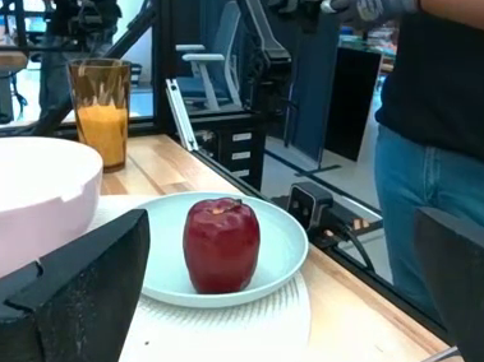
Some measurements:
Set the gripper width for the apple: how wide is it? (in millimeters)
The apple measures 62 mm across.
For this image, determine the depth of the apple. (in millimeters)
Seen from the camera, the apple lies at a depth of 325 mm.
